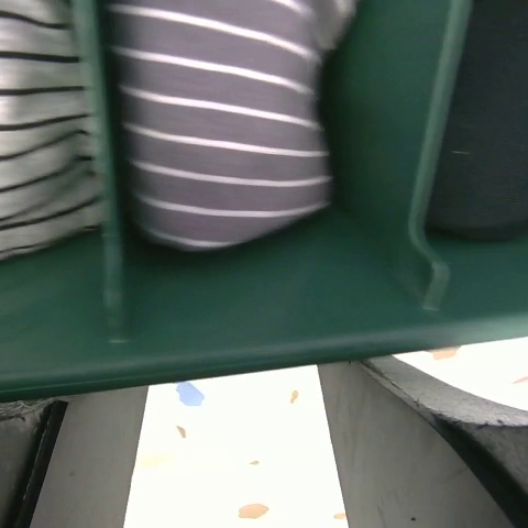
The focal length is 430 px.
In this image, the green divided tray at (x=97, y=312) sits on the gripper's left.
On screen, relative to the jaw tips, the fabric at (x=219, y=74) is higher.
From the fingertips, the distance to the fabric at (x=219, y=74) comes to 3.5 inches.
